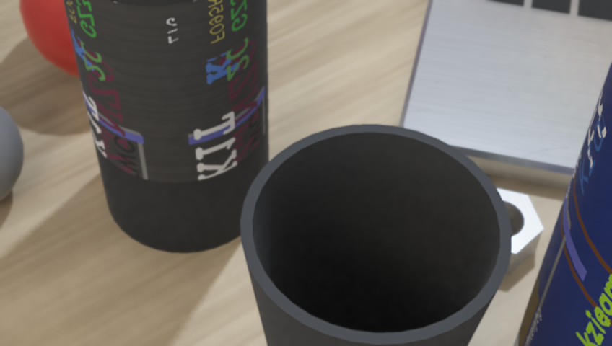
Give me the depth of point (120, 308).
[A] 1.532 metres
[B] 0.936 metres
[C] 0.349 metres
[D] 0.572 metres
[C] 0.349 metres
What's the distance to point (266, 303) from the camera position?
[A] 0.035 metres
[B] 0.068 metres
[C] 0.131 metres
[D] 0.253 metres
[D] 0.253 metres
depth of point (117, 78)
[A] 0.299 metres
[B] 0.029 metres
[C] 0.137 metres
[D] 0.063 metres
[A] 0.299 metres
